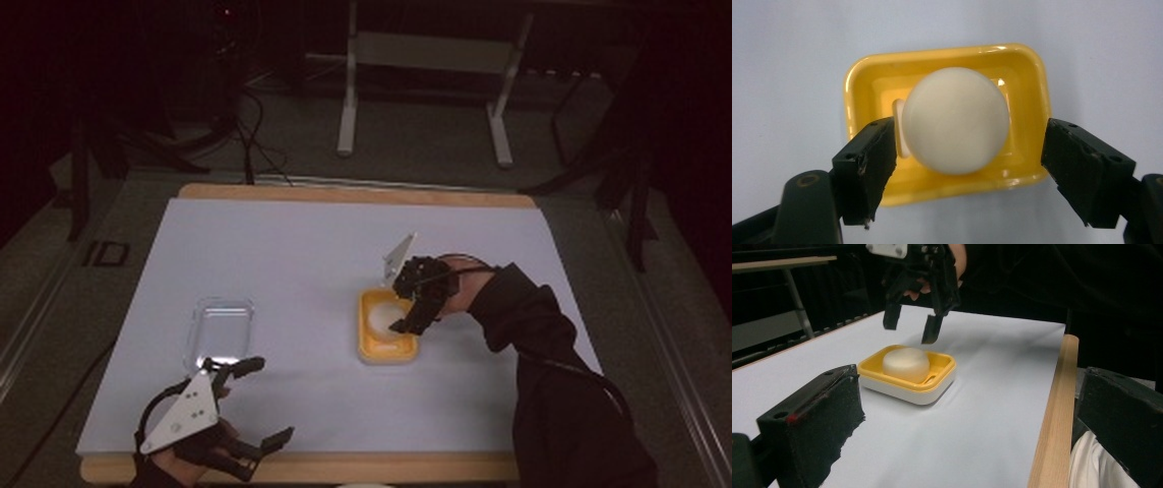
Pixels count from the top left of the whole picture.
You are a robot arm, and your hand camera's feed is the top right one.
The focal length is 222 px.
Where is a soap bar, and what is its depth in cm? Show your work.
Position in the image: (956, 119)
Edges: (945, 68), (959, 173)
Size in pixels = √((959 - 945)² + (173 - 68)²) = 106 px
True size ≈ 6.2 cm
Depth = focal length · true size / size in pixels = 222 · 6.2 / 106 = 13.0 cm
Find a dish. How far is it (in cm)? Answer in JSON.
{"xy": [865, 76], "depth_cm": 14.3}
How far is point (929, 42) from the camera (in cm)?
17.6
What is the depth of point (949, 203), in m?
0.170
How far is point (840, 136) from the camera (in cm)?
16.5
